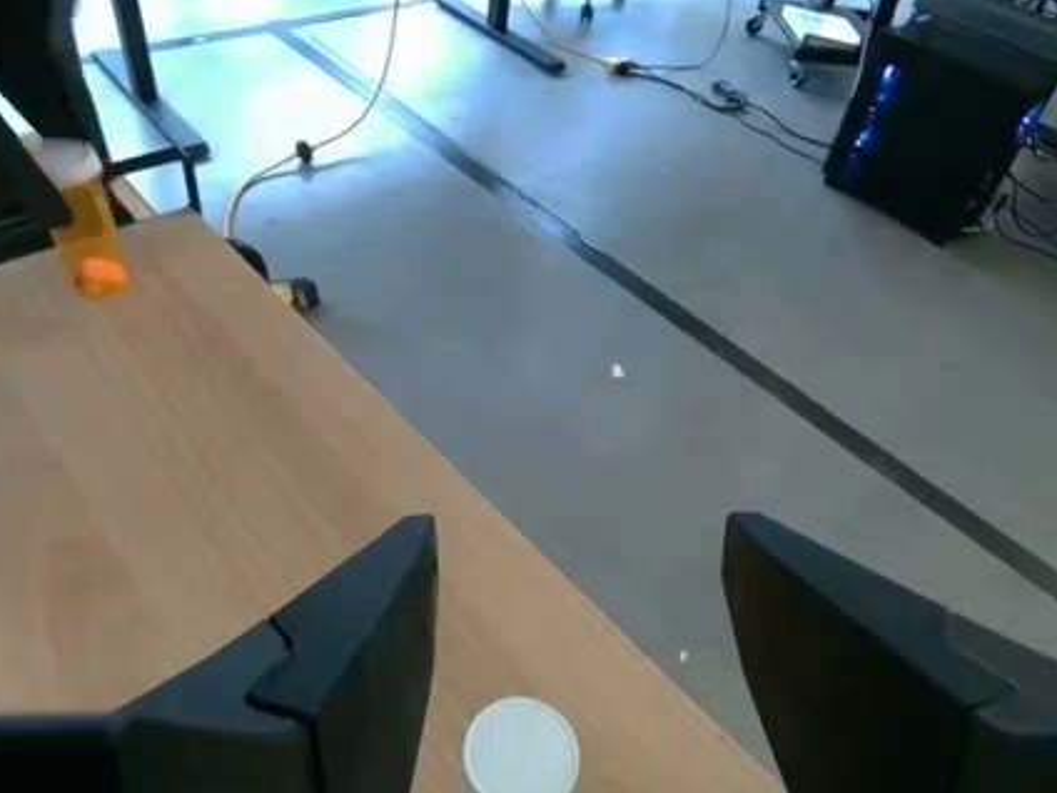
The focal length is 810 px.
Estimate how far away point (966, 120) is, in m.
2.260
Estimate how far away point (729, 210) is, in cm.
244.4
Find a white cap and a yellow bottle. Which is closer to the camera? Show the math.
White cap: at (519, 746), depth ≈ 18.0 cm
Yellow bottle: at (71, 165), depth ≈ 32.6 cm
Compare the depths: 18.0 < 32.6
Closer: white cap
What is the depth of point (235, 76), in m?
2.690
